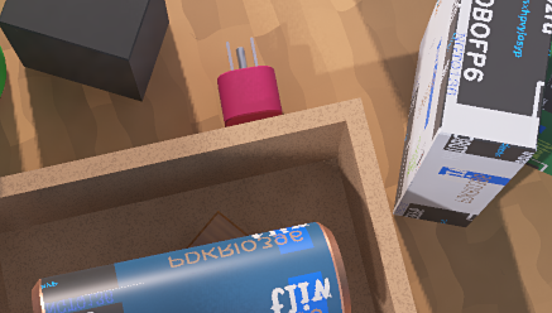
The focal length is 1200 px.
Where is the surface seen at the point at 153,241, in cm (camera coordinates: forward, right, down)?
(61.9, -6.3, 4.4)

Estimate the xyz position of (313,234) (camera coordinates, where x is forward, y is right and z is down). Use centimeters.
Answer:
(52.8, 1.7, 3.4)

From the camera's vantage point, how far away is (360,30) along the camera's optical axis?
65.2cm

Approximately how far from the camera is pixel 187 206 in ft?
2.047

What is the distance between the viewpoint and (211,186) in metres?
0.627

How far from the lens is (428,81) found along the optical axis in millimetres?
555

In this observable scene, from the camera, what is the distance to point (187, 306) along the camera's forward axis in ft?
1.663

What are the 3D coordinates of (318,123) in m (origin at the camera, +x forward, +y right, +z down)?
(0.561, 0.020, -0.016)

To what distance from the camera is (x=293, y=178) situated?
0.628 m

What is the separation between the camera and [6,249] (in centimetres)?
61.7

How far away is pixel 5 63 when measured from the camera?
638 millimetres

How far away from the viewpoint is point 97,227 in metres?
0.621
